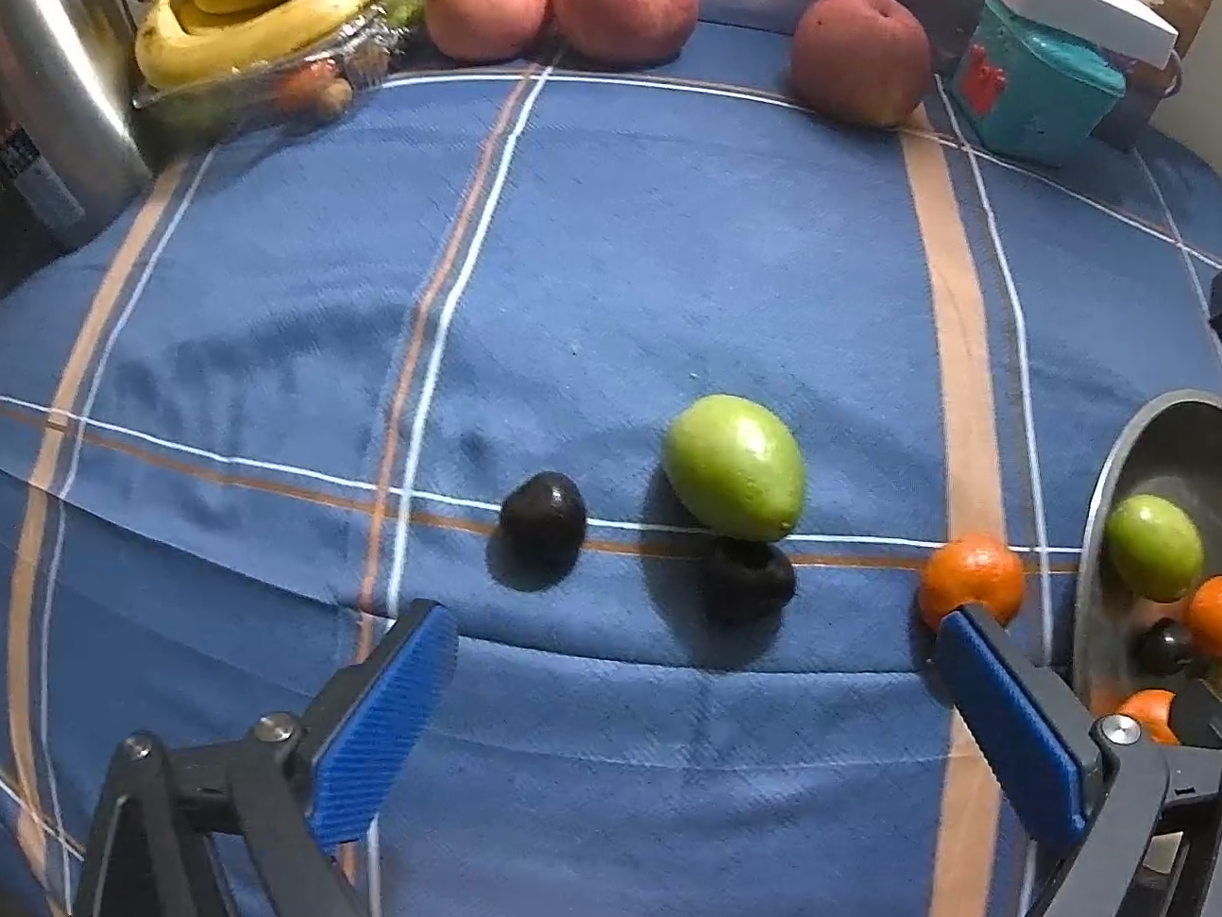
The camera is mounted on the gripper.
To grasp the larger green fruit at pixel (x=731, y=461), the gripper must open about 4.3 cm.
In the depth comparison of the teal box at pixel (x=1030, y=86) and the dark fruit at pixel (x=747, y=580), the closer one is the dark fruit.
